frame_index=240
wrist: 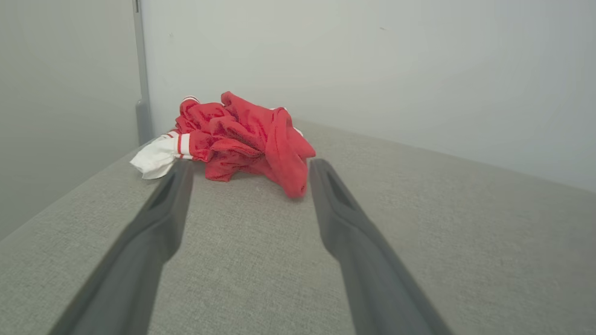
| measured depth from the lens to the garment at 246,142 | 32.4 cm. |
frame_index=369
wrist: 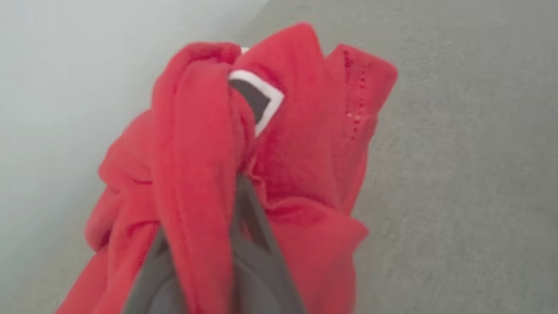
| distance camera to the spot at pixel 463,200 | 30.1 cm. |
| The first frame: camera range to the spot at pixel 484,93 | 59.8 cm. |
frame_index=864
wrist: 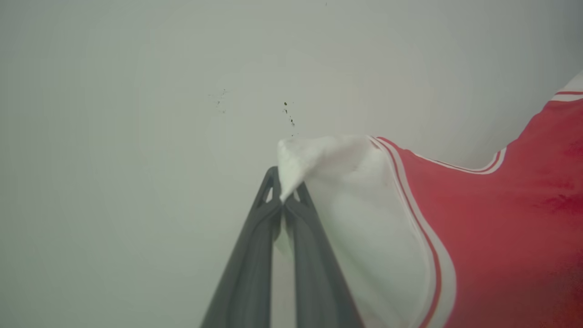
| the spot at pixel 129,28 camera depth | 28.8 cm. |
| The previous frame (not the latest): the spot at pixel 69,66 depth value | 44.5 cm. |
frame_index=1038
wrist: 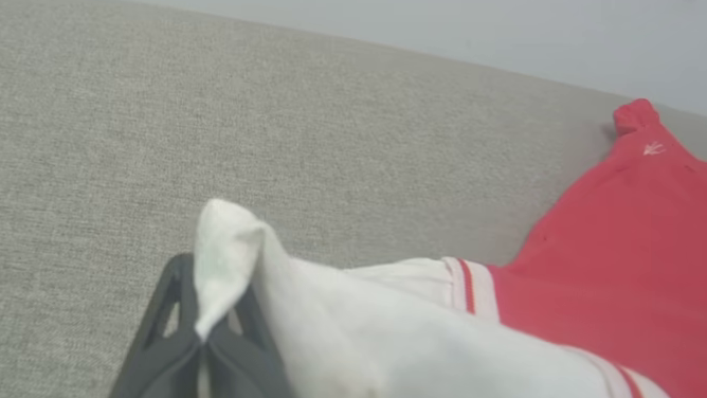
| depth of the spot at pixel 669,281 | 28.0 cm. |
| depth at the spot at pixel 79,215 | 18.3 cm. |
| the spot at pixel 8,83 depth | 23.2 cm. |
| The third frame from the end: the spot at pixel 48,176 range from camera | 46.9 cm. |
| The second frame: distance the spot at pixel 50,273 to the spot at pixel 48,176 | 21.4 cm. |
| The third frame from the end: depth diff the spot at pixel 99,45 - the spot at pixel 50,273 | 17.3 cm. |
